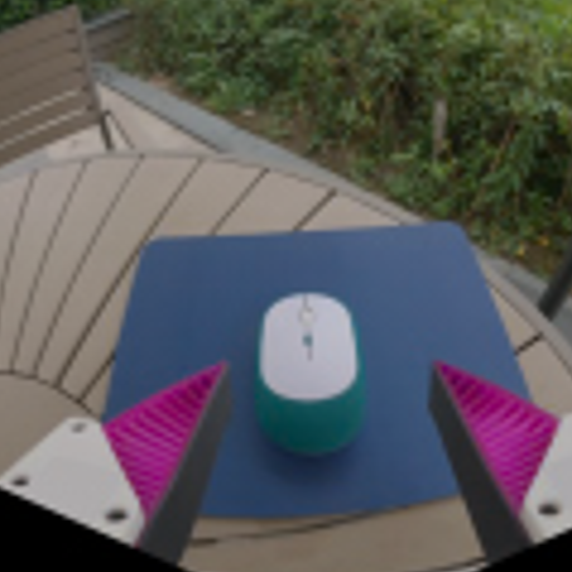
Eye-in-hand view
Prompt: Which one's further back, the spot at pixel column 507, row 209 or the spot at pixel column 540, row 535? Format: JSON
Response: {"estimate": "spot at pixel column 507, row 209"}

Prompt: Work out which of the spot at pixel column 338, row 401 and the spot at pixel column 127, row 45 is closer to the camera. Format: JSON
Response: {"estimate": "spot at pixel column 338, row 401"}

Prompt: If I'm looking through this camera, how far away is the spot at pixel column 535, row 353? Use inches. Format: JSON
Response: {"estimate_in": 9.3}

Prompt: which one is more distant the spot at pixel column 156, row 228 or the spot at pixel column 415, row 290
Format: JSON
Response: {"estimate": "spot at pixel column 156, row 228"}

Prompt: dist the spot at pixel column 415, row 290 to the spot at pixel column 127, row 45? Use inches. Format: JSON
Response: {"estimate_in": 112.9}

